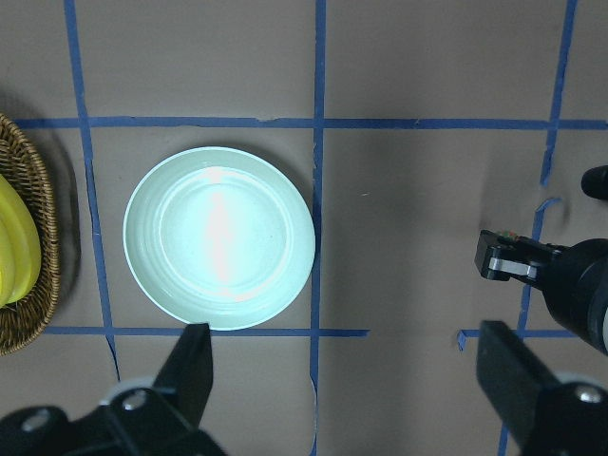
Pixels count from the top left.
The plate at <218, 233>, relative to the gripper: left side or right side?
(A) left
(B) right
(A) left
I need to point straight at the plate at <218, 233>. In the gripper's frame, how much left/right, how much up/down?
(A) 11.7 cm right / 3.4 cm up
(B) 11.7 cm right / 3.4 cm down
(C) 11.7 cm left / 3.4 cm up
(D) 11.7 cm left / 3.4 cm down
(D) 11.7 cm left / 3.4 cm down
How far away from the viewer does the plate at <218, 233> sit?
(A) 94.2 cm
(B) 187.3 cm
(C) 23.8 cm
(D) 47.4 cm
(D) 47.4 cm
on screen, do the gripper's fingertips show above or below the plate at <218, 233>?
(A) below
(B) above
(A) below
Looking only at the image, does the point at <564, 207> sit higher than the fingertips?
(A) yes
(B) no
(A) yes
